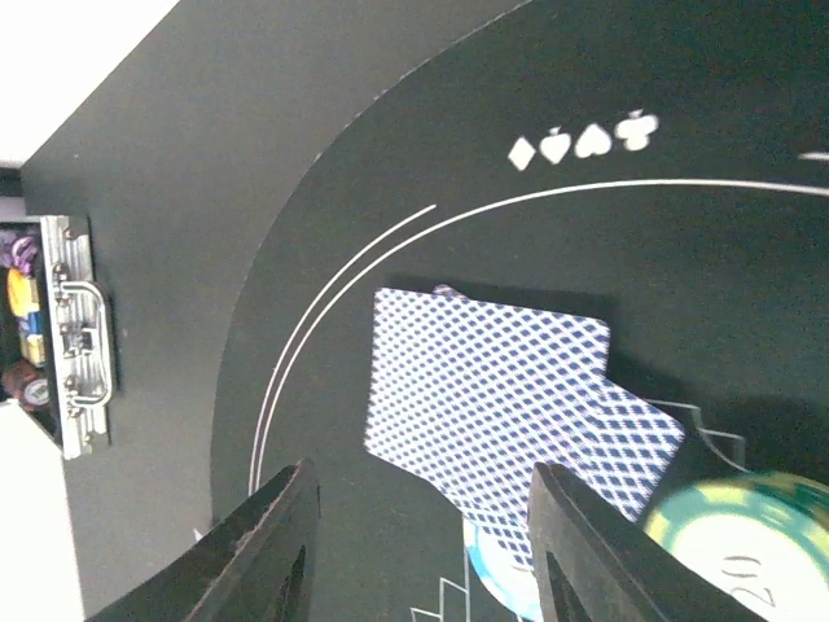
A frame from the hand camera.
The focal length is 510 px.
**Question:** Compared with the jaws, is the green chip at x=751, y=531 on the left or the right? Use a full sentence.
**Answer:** With the gripper as reference, the green chip at x=751, y=531 sits to the right.

